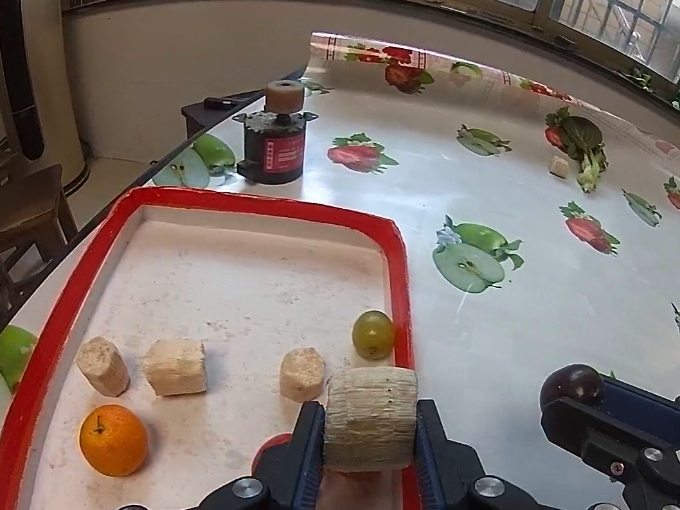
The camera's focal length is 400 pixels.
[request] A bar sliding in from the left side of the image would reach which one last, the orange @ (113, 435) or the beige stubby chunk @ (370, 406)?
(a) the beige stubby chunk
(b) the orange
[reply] a
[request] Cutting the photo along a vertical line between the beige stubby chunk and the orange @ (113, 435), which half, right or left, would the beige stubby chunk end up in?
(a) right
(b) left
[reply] a
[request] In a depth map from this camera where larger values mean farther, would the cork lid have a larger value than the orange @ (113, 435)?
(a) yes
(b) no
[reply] a
